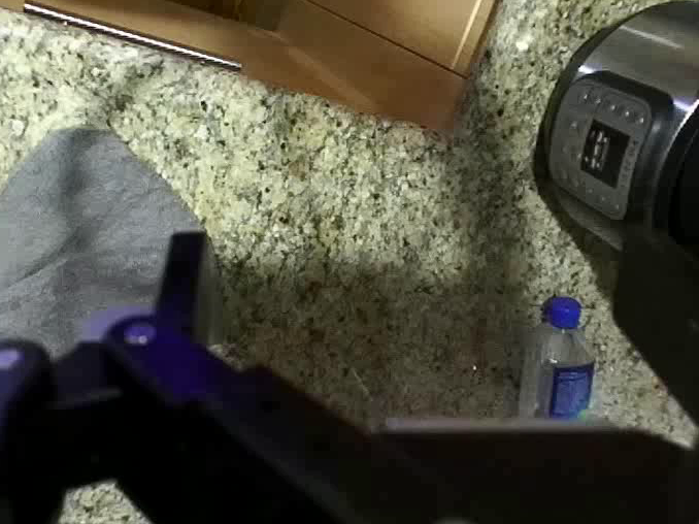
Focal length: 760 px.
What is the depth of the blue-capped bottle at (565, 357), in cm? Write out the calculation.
Actual size ≈ 7.1 cm
Edge pixels: (525, 355), (594, 360)
Size in pixels = √((594 - 525)² + (360 - 355)²) = 69 px
Distance from the camera = focal length · actual size / size in pixels = 760 · 7.1 / 69 = 78.2 cm
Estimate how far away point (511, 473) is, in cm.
8.9
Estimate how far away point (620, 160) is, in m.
0.598
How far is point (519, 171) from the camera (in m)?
0.752
